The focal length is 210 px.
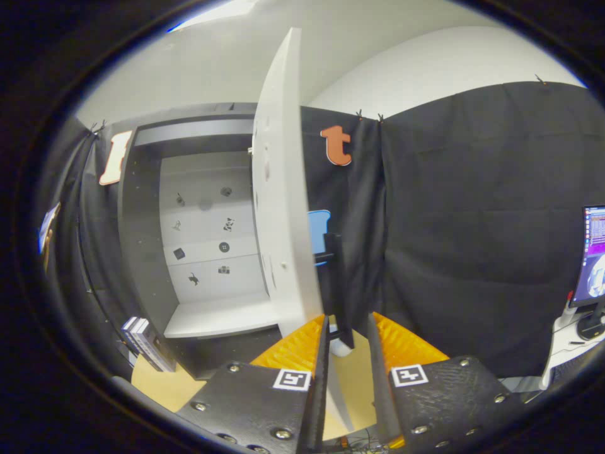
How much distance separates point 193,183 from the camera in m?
0.729

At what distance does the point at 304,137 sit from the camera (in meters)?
1.084

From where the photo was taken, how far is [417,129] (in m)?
0.967

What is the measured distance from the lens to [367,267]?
122.8 cm

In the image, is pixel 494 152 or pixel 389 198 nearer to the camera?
pixel 494 152

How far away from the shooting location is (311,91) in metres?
2.738

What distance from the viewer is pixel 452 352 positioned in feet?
2.430

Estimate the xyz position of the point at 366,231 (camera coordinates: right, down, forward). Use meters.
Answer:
(0.387, 0.032, 1.216)

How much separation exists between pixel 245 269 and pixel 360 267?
0.734 meters

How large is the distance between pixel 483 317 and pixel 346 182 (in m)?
1.159

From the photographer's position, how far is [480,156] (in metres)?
0.636

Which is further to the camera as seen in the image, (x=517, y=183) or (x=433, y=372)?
(x=517, y=183)

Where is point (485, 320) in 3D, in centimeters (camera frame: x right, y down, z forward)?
(85.0, 52.3, 60.0)

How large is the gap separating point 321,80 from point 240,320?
3.434 m

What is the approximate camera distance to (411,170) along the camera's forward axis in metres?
1.051

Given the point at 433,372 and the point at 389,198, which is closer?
the point at 433,372

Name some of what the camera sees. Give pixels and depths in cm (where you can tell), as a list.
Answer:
- white cabinet door (282,208)
- open cabinet (204,239): 72.6 cm

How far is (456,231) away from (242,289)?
1.011 metres
